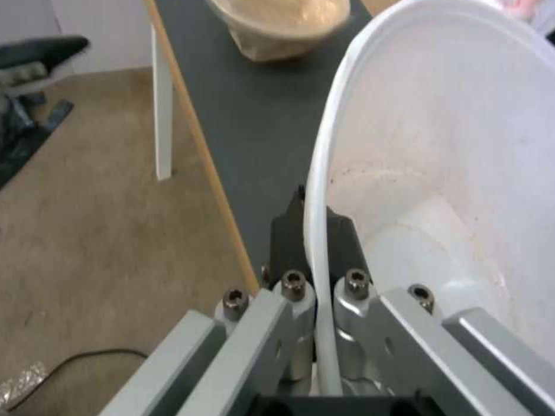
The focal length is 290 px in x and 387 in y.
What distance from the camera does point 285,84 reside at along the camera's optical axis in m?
0.426

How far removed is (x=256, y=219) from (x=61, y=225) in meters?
0.986

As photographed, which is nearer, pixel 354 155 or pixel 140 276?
pixel 354 155

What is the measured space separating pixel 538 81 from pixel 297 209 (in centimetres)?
16.1

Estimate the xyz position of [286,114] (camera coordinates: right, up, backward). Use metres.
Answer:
(0.013, 0.098, -0.403)

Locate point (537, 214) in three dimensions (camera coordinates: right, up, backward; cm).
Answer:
(17.4, -0.3, -18.9)

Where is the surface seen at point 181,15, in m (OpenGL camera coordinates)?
(-0.147, 0.221, -0.437)

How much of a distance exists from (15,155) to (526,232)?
1.430 meters

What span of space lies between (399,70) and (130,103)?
4.320 feet

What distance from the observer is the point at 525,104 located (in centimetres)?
17.7

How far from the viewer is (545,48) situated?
164 mm

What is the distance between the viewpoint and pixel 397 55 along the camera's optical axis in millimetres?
166

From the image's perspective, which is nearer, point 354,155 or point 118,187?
point 354,155

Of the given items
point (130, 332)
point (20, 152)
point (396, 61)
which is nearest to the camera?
point (396, 61)

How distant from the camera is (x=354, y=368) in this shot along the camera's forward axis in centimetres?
9.6

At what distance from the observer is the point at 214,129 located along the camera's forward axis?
36.5 centimetres

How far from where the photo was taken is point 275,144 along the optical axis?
1.236 ft

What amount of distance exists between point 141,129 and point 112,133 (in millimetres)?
112

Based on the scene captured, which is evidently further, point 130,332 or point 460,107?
point 130,332

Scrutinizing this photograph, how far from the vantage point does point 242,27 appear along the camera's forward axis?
0.344m

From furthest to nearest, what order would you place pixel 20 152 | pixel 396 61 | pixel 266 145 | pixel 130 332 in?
pixel 20 152 → pixel 130 332 → pixel 266 145 → pixel 396 61

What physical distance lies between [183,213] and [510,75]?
1060 millimetres

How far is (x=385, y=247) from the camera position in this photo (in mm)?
197
